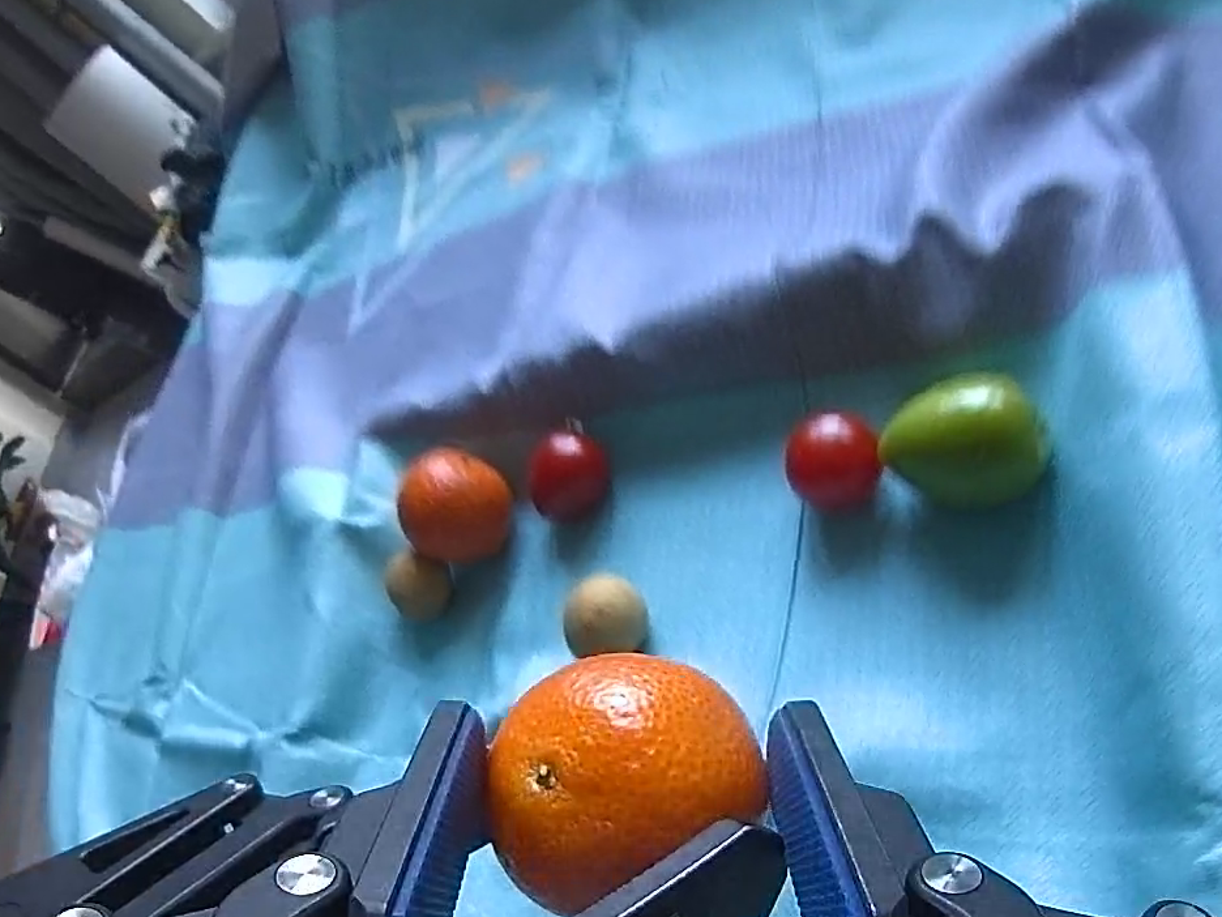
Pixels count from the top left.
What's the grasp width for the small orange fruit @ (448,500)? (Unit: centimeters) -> 4 cm.
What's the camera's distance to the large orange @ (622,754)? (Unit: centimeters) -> 11 cm.
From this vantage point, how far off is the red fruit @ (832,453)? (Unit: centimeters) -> 21 cm.
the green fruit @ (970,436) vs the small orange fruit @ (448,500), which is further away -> The small orange fruit.
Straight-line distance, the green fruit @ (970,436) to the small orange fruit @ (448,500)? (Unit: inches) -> 7 in.
